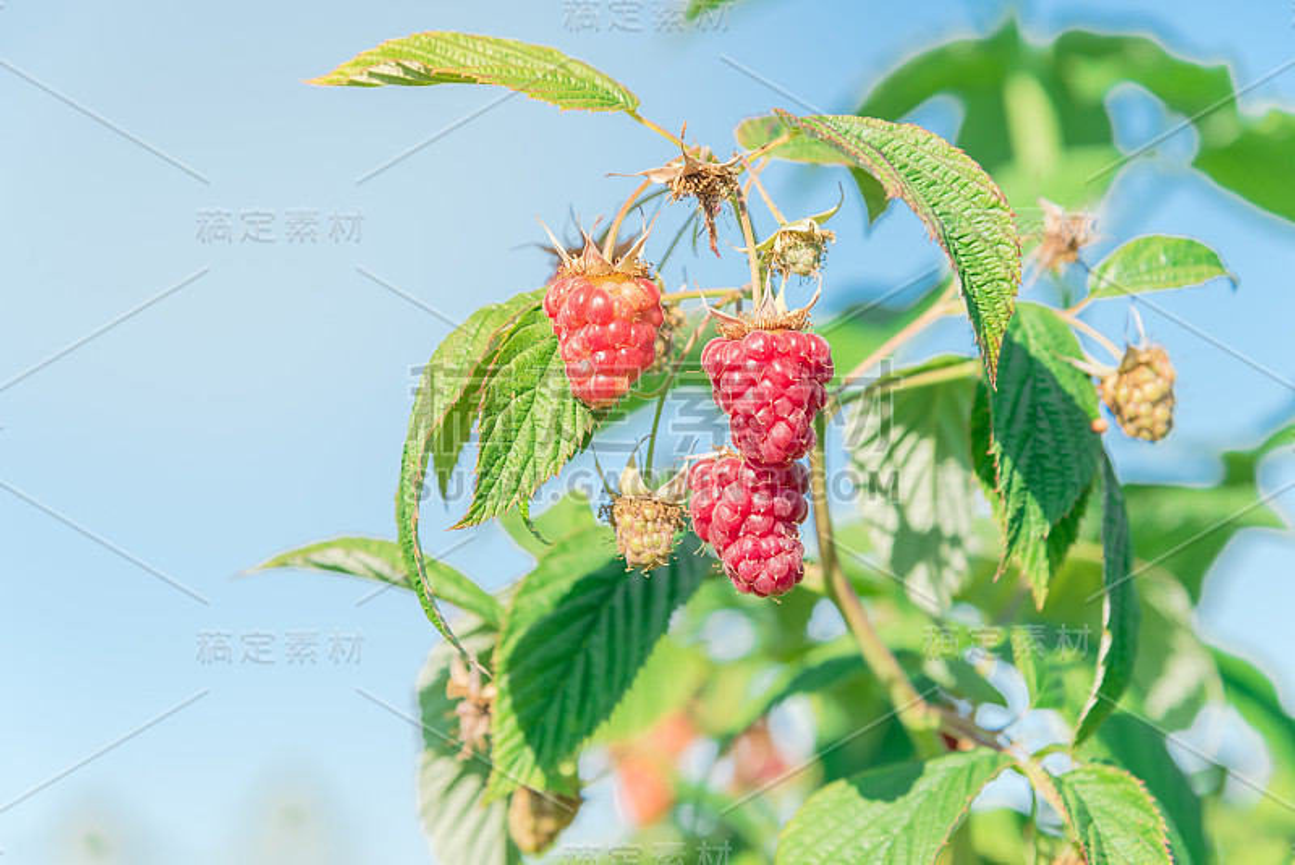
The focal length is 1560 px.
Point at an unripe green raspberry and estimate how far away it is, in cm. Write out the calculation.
Pixel: (1142, 392)
Endpoints: (1140, 349), (1143, 439)
Apparent span = √((1143 - 1140)² + (439 - 349)²) = 90 px
Actual span ≈ 1.7 cm
Distance = focal length × actual span / apparent span = 1560 × 1.7 / 90 = 29.5 cm
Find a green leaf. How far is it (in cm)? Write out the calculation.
Pixel: (444, 431)
Endpoints: (418, 600), (476, 311)
Apparent span = √((476 - 418)² + (600 - 311)²) = 295 px
Actual span ≈ 4.5 cm
Distance = focal length × actual span / apparent span = 1560 × 4.5 / 295 = 23.8 cm
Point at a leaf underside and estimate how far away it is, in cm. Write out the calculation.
Pixel: (483, 70)
Endpoints: (314, 80), (635, 96)
Apparent span = √((635 - 314)² + (96 - 80)²) = 321 px
Actual span ≈ 4.7 cm
Distance = focal length × actual span / apparent span = 1560 × 4.7 / 321 = 22.8 cm
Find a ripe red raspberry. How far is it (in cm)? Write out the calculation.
Pixel: (604, 323)
Endpoints: (586, 235), (607, 405)
Apparent span = √((607 - 586)² + (405 - 235)²) = 171 px
Actual span ≈ 2.5 cm
Distance = focal length × actual span / apparent span = 1560 × 2.5 / 171 = 22.8 cm
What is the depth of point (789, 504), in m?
0.234
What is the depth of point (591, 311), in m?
0.231
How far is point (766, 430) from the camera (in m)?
0.228
